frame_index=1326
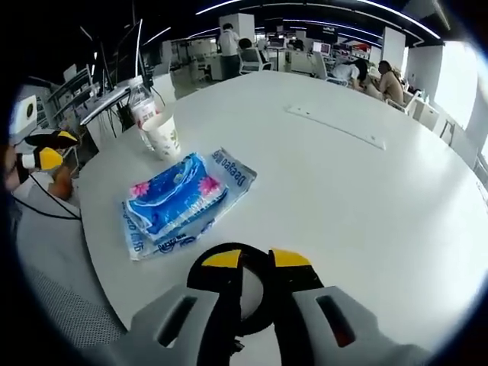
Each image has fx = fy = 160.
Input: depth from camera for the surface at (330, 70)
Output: 1.78 metres
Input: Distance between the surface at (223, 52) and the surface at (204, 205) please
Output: 3.70 metres
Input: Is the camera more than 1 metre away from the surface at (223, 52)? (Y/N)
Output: Y
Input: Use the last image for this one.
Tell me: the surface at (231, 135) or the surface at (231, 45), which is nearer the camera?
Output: the surface at (231, 135)
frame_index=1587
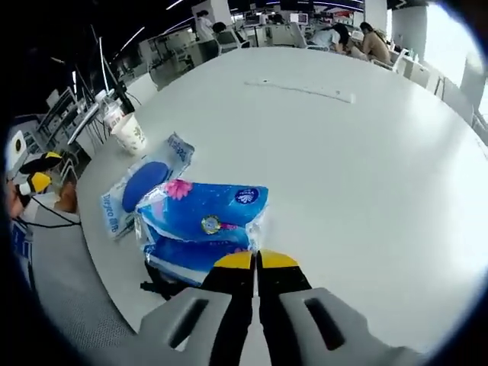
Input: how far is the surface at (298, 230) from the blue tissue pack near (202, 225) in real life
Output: 0.10 metres
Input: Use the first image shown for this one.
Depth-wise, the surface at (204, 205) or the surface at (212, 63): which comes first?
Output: the surface at (204, 205)
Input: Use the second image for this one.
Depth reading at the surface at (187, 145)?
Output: 0.23 metres
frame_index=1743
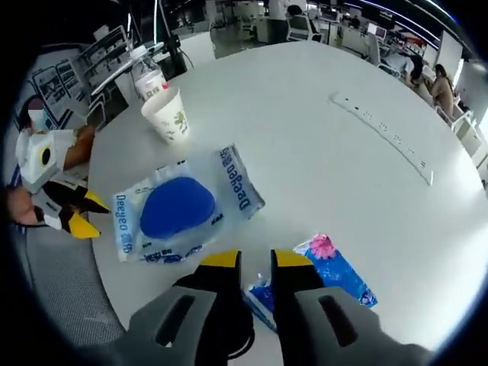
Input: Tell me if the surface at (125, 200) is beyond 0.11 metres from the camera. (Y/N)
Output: Y
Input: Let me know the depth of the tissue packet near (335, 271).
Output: 0.13 metres
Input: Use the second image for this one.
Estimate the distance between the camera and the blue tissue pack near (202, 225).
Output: 0.13 metres
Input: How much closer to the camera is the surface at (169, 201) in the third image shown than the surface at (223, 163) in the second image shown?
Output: 0.05 metres
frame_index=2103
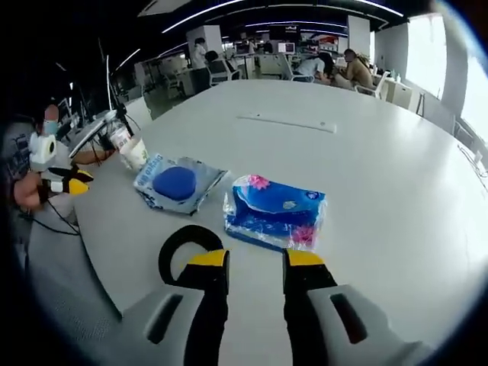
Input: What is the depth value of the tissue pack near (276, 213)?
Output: 0.21 metres
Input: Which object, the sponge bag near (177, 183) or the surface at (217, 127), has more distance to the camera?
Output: the surface at (217, 127)
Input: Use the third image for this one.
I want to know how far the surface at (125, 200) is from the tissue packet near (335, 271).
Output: 0.29 metres
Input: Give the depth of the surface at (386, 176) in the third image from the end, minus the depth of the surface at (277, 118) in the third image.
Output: -0.09 metres
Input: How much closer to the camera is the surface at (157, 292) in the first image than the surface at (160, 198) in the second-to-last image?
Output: 0.06 metres
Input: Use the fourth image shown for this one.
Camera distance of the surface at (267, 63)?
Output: 4.40 metres
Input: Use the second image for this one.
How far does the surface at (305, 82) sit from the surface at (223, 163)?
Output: 0.32 metres
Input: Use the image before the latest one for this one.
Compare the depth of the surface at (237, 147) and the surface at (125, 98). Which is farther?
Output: the surface at (125, 98)
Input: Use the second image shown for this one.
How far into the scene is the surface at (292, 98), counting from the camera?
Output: 0.31 metres
